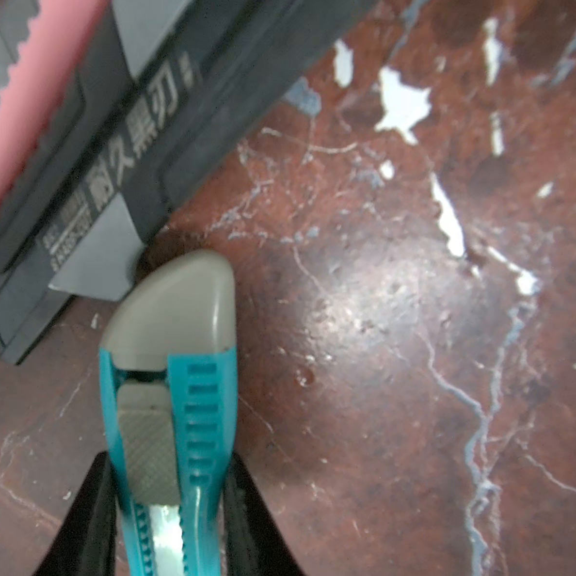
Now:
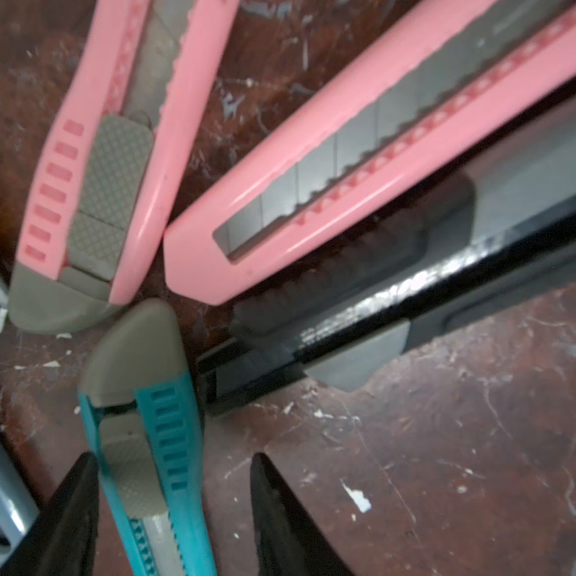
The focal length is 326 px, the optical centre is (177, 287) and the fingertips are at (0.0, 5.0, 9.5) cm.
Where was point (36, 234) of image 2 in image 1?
out of view
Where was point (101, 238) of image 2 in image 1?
out of view
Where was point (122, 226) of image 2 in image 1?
out of view
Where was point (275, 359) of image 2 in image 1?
[37, 278]
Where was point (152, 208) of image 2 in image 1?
out of view
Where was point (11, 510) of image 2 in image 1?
out of view
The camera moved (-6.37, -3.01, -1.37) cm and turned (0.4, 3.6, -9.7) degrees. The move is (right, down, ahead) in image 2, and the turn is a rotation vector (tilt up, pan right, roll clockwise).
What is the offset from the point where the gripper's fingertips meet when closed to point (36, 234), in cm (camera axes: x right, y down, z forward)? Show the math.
Match in image 1: out of view, so can't triangulate
Depth ≈ 8.4 cm
Right of the camera = (x - centre x) * depth / focal length = (36 - 177) * 8.4 / 326 = -3.6 cm
Down from the camera = (y - centre y) * depth / focal length = (234 - 287) * 8.4 / 326 = -1.4 cm
From the fingertips = (right, down, depth) - fingertips = (-3.6, -1.4, 8.4) - (0.0, 5.0, 9.5) = (-3.6, -6.4, -1.1) cm
Between the fingers? no
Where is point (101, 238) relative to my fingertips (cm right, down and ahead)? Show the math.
Match in image 1: out of view, so can't triangulate
Depth ≈ 7.9 cm
Right of the camera = (x - centre x) * depth / focal length = (101 - 177) * 7.9 / 326 = -1.8 cm
Down from the camera = (y - centre y) * depth / focal length = (238 - 287) * 7.9 / 326 = -1.2 cm
From the fingertips = (right, down, depth) - fingertips = (-1.8, -1.2, 7.9) - (0.0, 5.0, 9.5) = (-1.8, -6.2, -1.6) cm
Between the fingers? no
